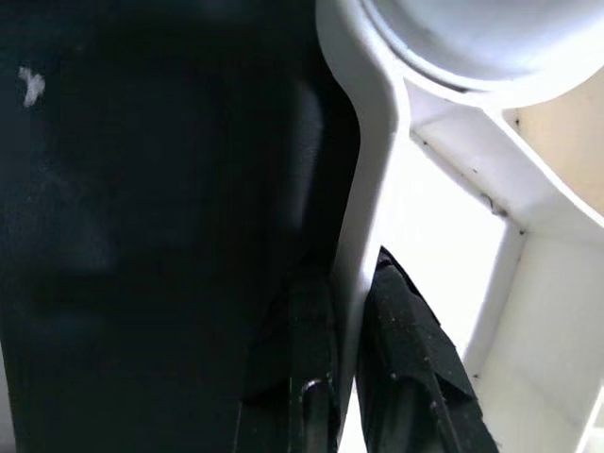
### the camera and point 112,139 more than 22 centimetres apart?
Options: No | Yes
No

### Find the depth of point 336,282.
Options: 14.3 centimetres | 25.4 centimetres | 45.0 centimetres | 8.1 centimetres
8.1 centimetres

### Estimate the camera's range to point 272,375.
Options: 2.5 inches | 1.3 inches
2.5 inches

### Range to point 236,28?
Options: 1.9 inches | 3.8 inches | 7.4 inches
3.8 inches

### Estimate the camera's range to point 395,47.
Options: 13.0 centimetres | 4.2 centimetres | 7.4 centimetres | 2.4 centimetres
7.4 centimetres

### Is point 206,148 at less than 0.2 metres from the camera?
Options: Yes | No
Yes

